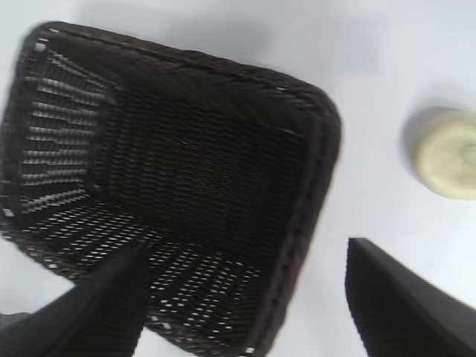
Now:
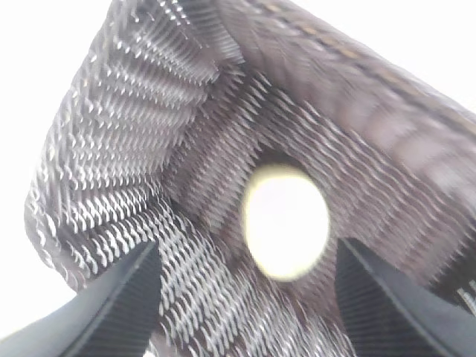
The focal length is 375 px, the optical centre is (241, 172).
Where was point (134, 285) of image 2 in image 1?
on the gripper
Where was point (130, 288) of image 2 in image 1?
on the gripper
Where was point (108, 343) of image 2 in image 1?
on the gripper
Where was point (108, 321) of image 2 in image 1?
on the gripper
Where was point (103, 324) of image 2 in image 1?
on the gripper
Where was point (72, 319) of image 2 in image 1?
on the gripper
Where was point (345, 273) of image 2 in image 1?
on the gripper
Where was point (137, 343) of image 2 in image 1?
on the gripper
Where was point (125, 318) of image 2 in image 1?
on the gripper
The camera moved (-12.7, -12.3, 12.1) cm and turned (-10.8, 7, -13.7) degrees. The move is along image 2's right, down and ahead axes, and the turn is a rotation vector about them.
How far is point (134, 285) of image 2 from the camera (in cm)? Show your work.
In image 1: it moves with the camera, so can't triangulate
Depth ≈ 9.5 cm
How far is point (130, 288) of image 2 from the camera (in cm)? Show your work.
In image 1: it moves with the camera, so can't triangulate
Depth ≈ 9.3 cm
